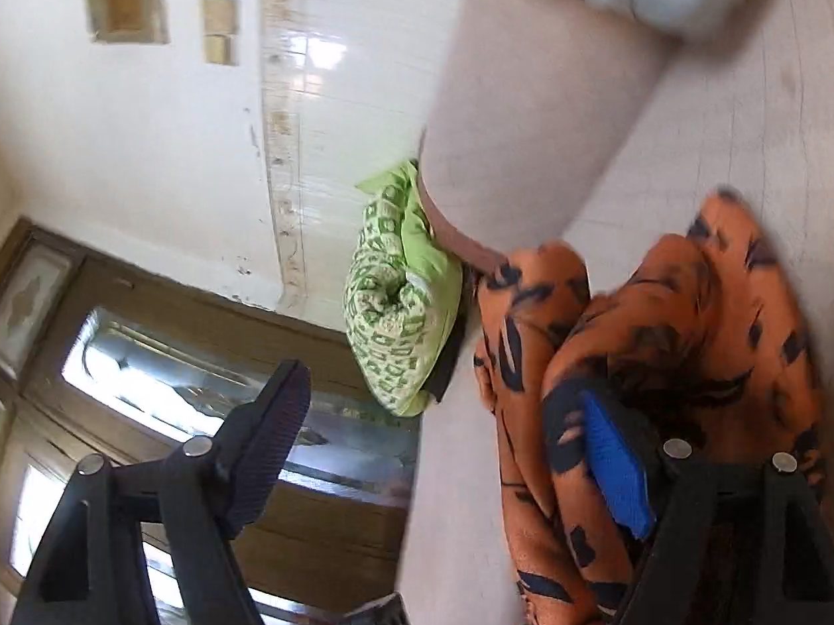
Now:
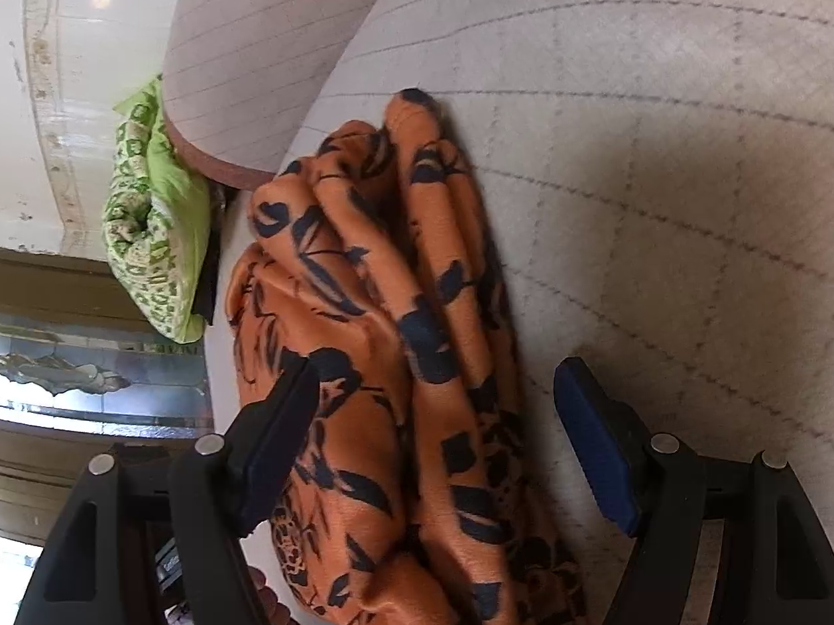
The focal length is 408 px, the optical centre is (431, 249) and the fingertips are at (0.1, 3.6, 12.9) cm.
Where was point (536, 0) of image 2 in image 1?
[827, 113]
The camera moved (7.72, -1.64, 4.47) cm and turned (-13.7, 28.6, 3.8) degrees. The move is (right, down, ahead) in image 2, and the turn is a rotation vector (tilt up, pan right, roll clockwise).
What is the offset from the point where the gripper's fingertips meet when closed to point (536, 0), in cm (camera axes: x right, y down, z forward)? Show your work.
Same point in image 1: (827, 113)
Lens distortion: too large to triangulate
Depth ≈ 14.7 cm
Right of the camera ≈ 4.5 cm
Down from the camera ≈ -10.7 cm
From the fingertips = (right, down, depth) - fingertips = (4.5, -10.7, 14.7) - (0.1, 3.6, 12.9) = (4.4, -14.3, 1.8) cm
Would the fingertips close on that exact spot? no
